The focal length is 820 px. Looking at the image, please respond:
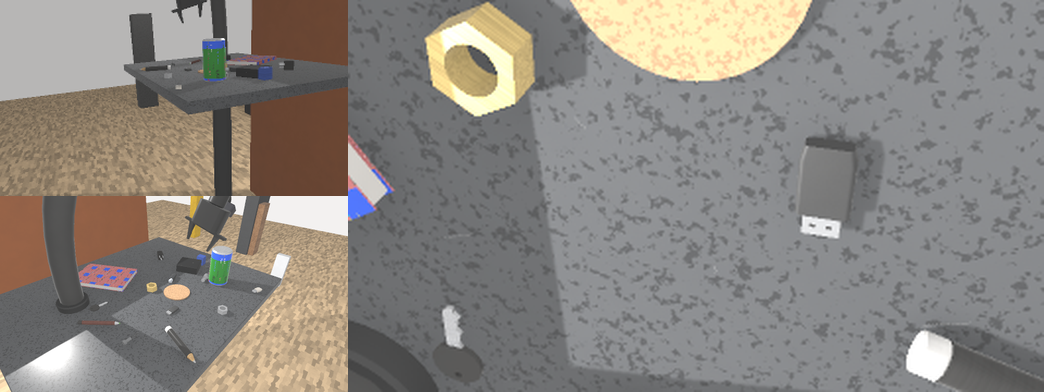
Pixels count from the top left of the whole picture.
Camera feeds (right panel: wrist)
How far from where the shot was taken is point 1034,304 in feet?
1.00

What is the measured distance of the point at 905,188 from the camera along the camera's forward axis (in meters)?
0.29

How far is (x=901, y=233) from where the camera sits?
30.3cm

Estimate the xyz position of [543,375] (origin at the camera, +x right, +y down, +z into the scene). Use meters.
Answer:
(-0.077, 0.091, 0.411)

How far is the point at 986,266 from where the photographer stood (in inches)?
11.87

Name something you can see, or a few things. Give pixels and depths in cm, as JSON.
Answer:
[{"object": "key", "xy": [457, 353], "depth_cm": 41.4}, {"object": "plug", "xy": [827, 186], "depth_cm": 29.1}]

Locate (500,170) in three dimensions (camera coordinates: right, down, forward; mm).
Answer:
(-80, -10, 338)

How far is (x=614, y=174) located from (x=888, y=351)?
0.14m

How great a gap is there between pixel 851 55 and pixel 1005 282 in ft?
0.35

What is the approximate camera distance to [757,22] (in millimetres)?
266

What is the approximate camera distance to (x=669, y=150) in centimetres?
30.9

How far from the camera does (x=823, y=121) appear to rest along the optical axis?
28.5 cm

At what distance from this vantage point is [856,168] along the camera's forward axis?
0.934ft
